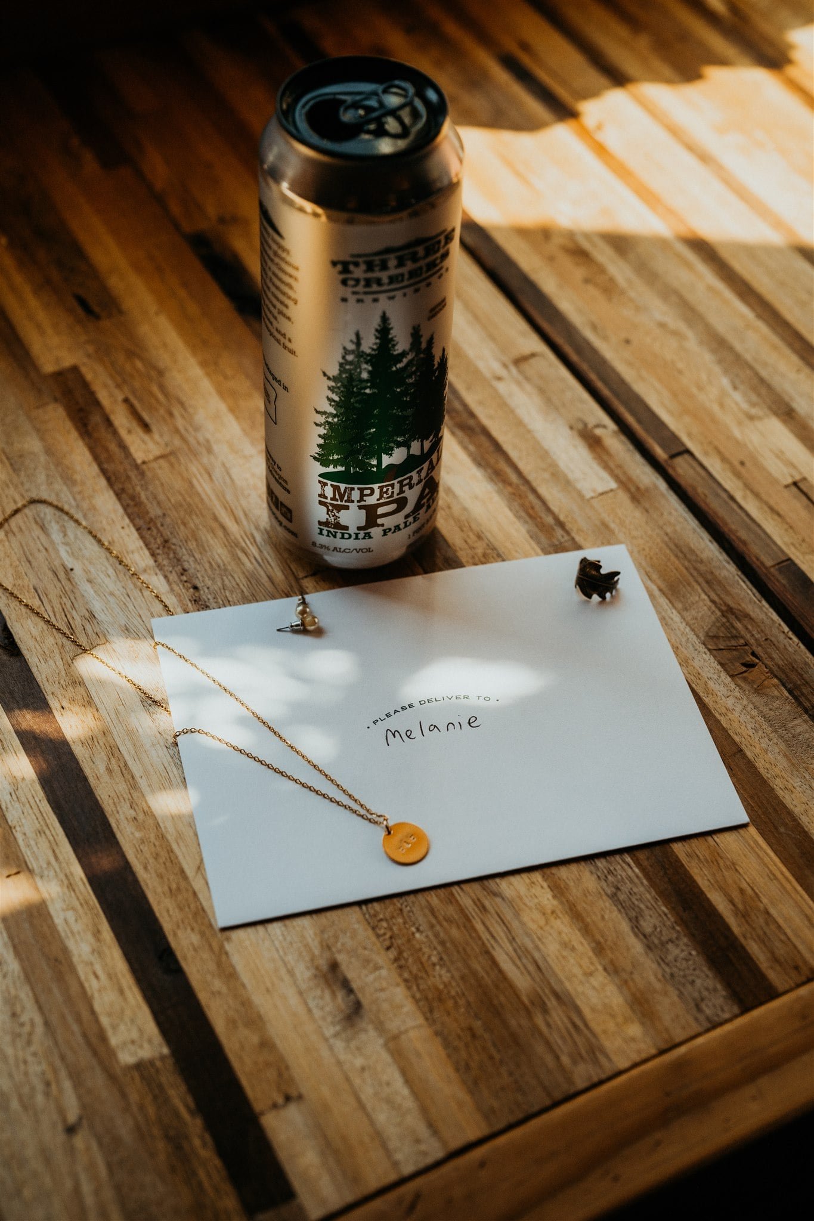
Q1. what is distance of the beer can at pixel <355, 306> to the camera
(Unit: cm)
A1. I'd say 49.3cm.

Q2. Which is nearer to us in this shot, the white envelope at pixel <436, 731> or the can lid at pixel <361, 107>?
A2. The can lid is closest.

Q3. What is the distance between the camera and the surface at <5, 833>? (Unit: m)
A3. About 0.528m.

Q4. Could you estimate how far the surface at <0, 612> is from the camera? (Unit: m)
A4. Roughly 0.576m from the viewpoint.

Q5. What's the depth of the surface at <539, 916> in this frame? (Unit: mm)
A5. About 519mm from the camera.

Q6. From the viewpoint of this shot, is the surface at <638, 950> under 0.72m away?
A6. Yes.

